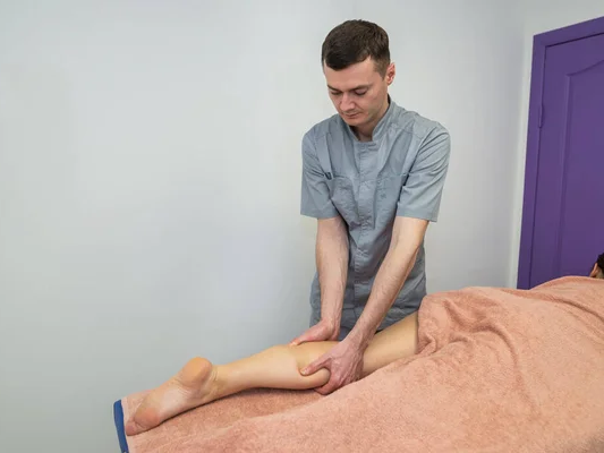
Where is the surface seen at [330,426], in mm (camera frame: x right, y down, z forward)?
(58, 407, 952)

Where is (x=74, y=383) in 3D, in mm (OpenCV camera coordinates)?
(-808, 557, 1675)

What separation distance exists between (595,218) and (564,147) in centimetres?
39

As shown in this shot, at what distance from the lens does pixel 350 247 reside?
1.56 metres

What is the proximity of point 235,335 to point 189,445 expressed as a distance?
101 cm

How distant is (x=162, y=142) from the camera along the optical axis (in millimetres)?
1703

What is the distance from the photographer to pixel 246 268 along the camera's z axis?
6.37 feet

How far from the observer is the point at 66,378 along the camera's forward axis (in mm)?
1660

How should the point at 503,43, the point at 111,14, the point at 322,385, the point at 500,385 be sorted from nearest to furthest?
the point at 500,385
the point at 322,385
the point at 111,14
the point at 503,43

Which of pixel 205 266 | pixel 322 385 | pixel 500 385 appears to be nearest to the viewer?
pixel 500 385

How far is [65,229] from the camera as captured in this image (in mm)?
1586

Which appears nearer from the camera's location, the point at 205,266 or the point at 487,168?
the point at 205,266

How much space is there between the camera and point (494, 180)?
2571mm

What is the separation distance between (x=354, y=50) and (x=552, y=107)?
1709 mm

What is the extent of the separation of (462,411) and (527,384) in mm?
190

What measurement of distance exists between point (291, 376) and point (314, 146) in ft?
2.37

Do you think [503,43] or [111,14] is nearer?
[111,14]

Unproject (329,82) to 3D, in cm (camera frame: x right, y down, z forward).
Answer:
(7, -39, 127)

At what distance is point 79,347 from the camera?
1669 millimetres

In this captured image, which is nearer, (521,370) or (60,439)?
(521,370)

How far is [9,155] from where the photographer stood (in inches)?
58.2

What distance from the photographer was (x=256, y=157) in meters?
1.89

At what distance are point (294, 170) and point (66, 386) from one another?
117cm
